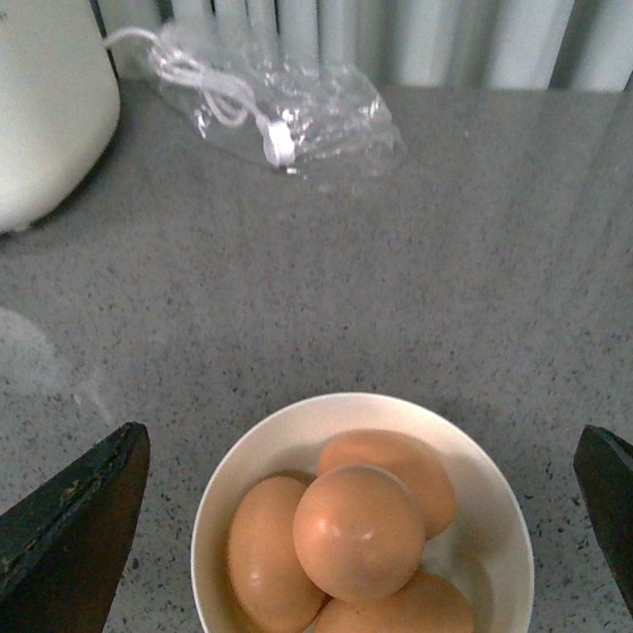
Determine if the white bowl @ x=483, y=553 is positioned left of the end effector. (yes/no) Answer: no
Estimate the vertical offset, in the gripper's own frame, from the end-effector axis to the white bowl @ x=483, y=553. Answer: 10.0 cm down
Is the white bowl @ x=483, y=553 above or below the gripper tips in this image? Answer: below
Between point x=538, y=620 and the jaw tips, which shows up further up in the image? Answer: the jaw tips
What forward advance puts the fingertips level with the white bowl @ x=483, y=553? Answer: 4.9 cm
